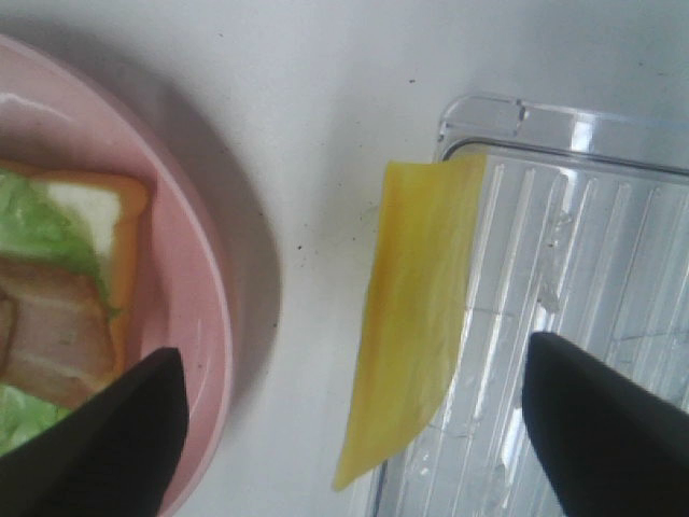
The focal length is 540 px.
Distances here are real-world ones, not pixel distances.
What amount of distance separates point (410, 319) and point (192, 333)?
99 millimetres

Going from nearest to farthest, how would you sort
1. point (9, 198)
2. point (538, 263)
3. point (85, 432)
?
point (85, 432)
point (9, 198)
point (538, 263)

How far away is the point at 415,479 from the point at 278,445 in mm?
59

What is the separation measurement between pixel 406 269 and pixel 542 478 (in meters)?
0.137

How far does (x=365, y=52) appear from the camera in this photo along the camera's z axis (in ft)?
0.618

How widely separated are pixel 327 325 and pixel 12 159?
0.434 ft

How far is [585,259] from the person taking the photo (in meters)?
0.201

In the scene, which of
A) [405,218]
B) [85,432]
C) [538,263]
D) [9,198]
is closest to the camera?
[85,432]

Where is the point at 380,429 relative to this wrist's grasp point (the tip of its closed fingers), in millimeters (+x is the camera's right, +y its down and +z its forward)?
(10, 21, 28)

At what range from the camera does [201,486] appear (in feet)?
0.768

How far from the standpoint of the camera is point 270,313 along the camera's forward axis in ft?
0.701

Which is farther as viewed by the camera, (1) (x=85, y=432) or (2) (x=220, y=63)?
(2) (x=220, y=63)

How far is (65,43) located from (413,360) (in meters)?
0.164

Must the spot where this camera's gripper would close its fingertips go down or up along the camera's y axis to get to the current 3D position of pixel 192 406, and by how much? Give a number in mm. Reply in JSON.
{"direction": "down", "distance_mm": 34}

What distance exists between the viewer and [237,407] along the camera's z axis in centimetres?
22.4

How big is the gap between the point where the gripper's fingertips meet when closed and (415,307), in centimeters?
3.6

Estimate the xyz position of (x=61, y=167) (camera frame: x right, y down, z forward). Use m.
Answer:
(-0.103, -0.026, 0.199)

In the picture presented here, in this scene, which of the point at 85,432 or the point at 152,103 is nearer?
the point at 85,432

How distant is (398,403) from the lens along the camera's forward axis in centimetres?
15.2

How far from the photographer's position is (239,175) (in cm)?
20.1

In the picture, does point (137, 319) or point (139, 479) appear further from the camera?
point (137, 319)

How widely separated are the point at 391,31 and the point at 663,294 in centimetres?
13.9

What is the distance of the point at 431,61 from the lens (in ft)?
0.615

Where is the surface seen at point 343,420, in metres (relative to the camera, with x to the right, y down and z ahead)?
(0.000, 0.075, 0.222)

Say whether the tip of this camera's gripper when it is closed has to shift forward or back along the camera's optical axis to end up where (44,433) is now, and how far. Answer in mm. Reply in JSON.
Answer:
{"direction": "back", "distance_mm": 37}

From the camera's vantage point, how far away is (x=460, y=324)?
0.202 m

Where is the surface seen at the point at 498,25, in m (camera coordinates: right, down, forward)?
(0.052, -0.072, 0.183)
